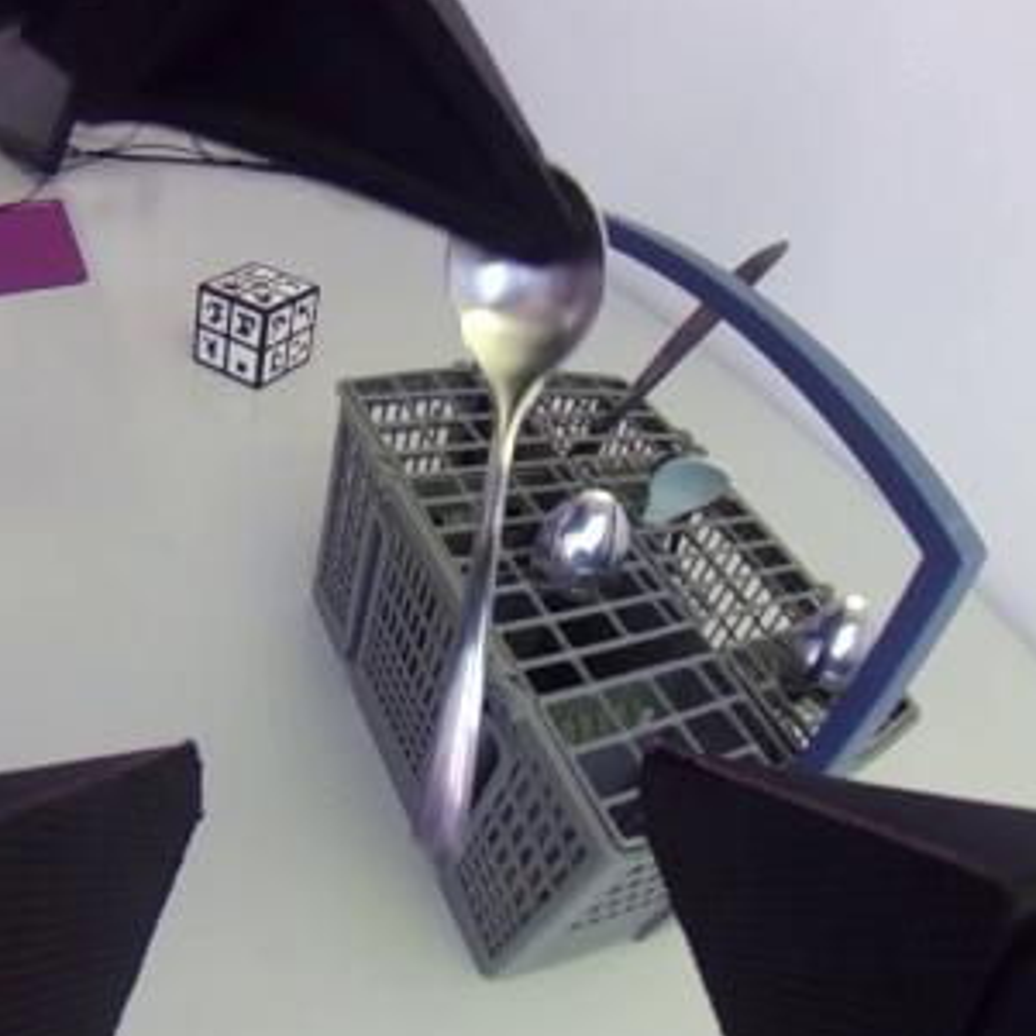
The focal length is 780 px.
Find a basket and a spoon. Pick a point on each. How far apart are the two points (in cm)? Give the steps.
Basket: at (635, 669), depth ~ 23.1 cm
Spoon: at (579, 548), depth ~ 23.4 cm
Difference across the image ~ 4.0 cm
Depth difference = 23.4 - 23.1 = 0.3 cm
Distance = sqrt(difference across the image**2 + depth difference**2) = sqrt(4.0**2 + 0.3**2) = 4.0 cm
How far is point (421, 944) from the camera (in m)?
0.266
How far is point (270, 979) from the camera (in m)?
0.244
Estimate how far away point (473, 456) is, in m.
0.295
